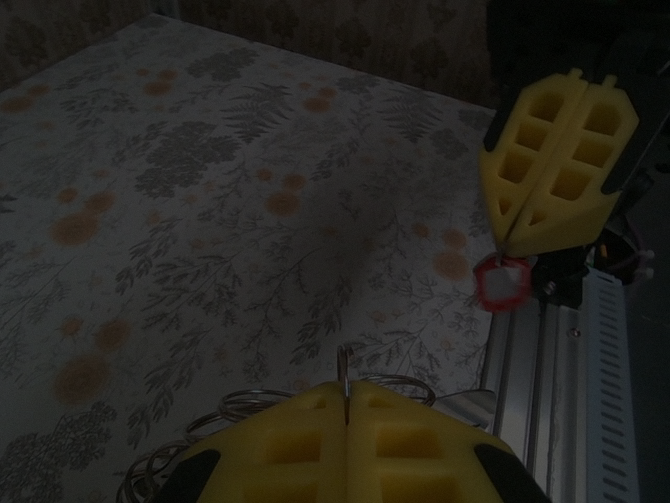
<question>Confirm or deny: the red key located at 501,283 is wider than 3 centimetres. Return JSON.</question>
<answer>{"result": false}</answer>
